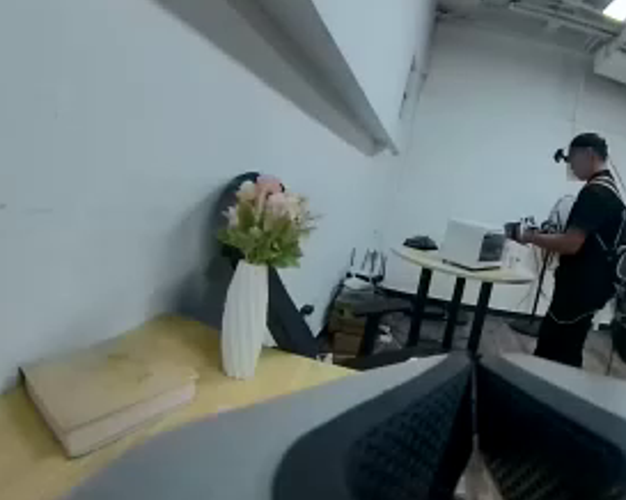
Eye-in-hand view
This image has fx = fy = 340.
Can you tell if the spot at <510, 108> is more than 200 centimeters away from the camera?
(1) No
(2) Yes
2
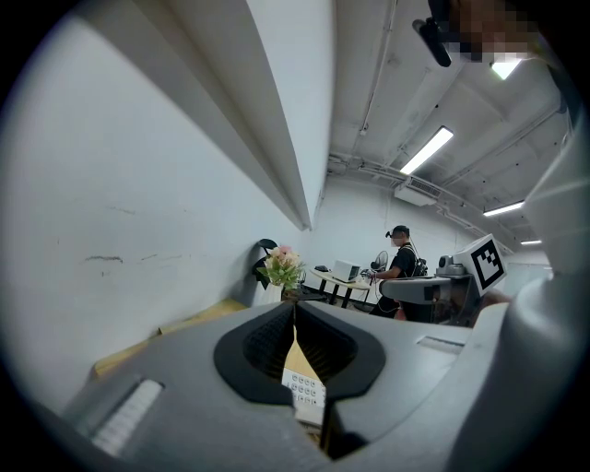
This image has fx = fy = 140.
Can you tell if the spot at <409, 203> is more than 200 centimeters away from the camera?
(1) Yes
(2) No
1
